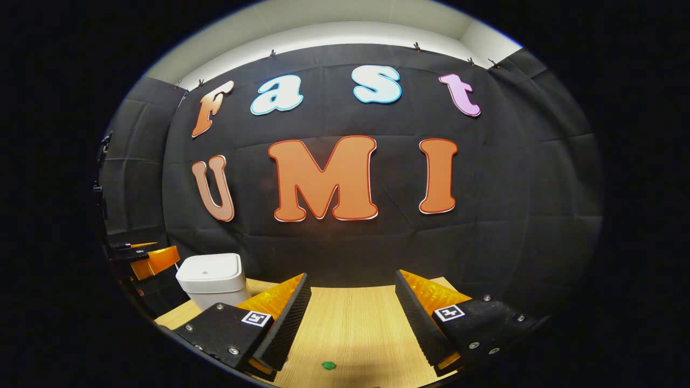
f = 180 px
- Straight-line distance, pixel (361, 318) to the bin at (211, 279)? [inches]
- 18.9 in
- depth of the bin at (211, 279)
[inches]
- 11.4 in
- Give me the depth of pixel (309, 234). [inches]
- 24.4 in
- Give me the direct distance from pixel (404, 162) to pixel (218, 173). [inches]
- 28.1 in
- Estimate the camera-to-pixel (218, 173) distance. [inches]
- 21.8 in
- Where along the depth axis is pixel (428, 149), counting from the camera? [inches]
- 22.1 in
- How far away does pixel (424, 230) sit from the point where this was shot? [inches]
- 23.5 in
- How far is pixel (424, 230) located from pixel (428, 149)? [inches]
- 13.5 in
